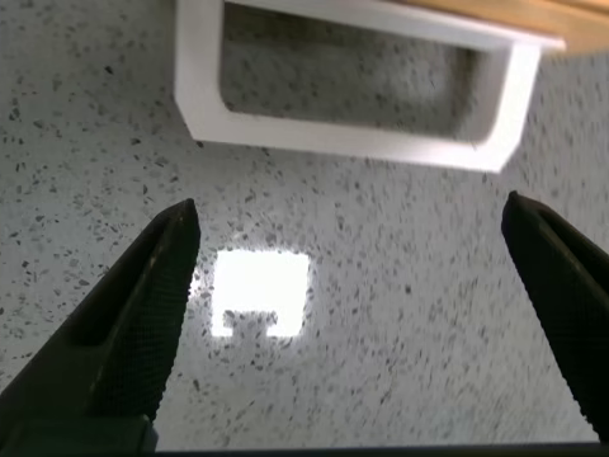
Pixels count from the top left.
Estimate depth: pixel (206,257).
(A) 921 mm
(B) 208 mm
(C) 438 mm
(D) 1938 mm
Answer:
(B)
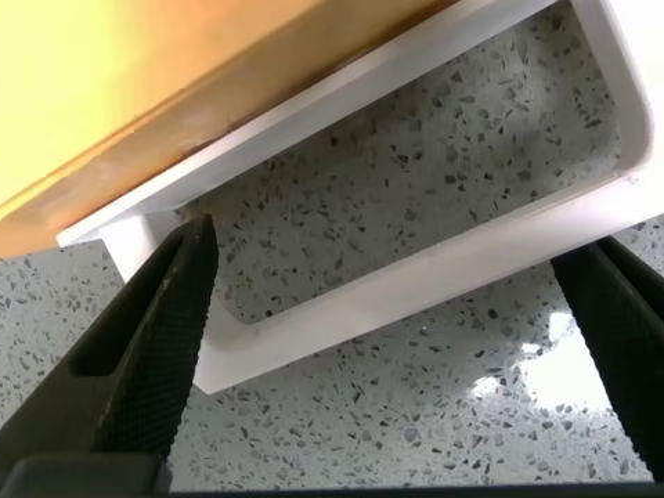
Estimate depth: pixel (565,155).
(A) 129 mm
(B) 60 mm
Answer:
(A)
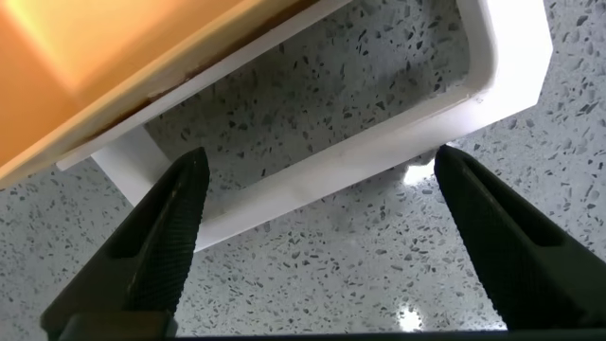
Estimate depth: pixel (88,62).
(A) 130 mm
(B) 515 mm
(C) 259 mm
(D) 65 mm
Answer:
(A)
